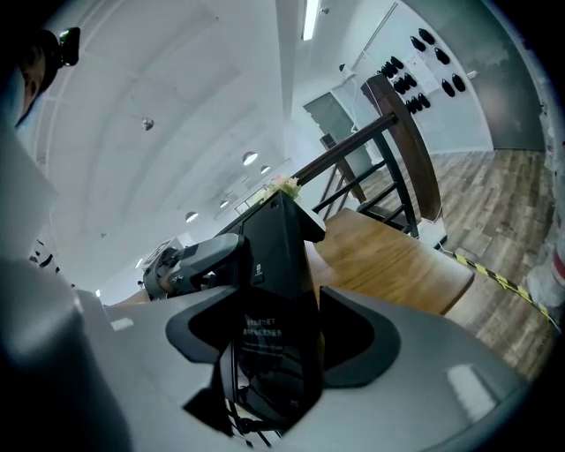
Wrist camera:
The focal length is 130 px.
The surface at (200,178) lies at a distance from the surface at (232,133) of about 2.40m.
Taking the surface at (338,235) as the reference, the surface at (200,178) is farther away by 4.56m.
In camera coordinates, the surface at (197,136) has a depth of 3.24m.
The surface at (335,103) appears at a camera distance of 2.91m.
